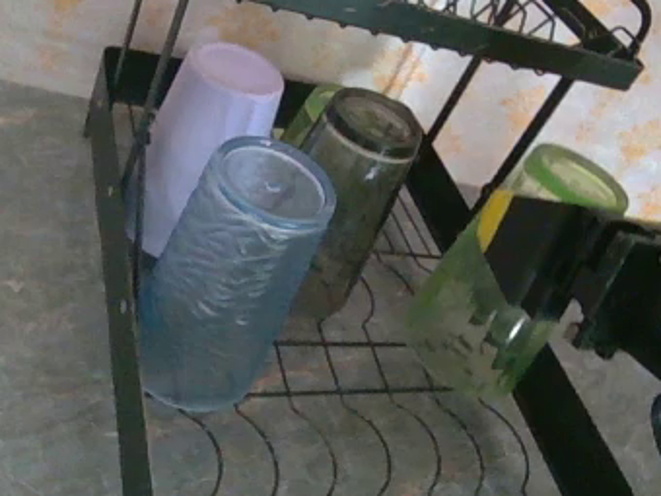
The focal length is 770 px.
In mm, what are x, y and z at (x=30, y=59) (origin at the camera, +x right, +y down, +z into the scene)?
(-240, -151, 598)

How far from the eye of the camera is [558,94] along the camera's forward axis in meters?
0.513

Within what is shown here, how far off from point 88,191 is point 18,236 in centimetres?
7.0

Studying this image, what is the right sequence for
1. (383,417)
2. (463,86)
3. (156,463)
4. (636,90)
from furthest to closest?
(636,90) → (463,86) → (383,417) → (156,463)

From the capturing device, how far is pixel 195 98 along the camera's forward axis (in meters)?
0.438

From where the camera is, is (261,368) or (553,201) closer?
(553,201)

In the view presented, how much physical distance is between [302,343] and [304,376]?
2.5 cm

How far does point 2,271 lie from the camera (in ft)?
1.553

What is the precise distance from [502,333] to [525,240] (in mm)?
75

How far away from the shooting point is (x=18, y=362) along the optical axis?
0.435m

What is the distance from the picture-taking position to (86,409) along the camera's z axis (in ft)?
1.414

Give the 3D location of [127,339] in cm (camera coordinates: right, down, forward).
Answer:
(-10.8, 4.8, 40.8)

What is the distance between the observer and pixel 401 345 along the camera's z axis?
1.759ft

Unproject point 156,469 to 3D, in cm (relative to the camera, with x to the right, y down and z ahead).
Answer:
(-9.1, 11.5, 40.4)

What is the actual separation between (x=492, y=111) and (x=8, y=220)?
0.441 m

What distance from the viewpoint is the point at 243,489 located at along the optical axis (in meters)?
0.415

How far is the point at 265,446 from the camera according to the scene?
17.29 inches

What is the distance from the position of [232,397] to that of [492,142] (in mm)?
414

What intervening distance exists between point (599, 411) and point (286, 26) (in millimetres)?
395

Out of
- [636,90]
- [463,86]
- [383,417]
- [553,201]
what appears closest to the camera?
[553,201]

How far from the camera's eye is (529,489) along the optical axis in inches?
19.38

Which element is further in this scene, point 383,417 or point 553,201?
point 383,417

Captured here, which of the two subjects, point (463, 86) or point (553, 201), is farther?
point (463, 86)
